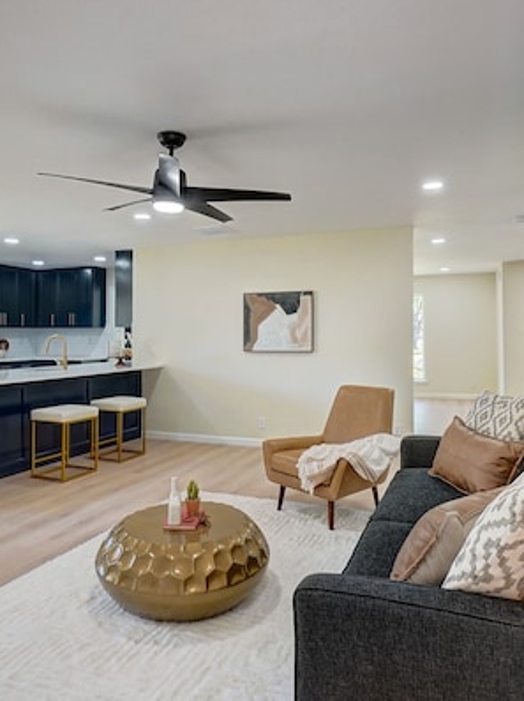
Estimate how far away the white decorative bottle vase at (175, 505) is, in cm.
249.2
